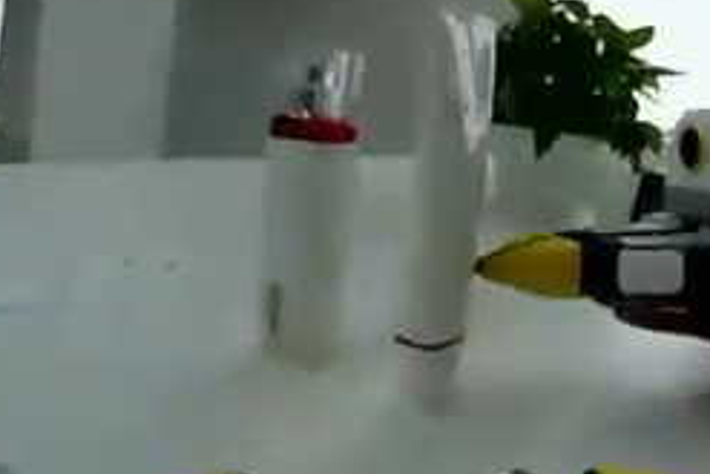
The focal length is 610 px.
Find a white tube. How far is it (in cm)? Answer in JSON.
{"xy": [455, 70], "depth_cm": 24.7}
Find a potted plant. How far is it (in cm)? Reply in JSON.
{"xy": [570, 142], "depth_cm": 84.4}
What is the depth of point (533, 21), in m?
0.872
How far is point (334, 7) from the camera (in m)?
2.893
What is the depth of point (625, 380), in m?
0.333
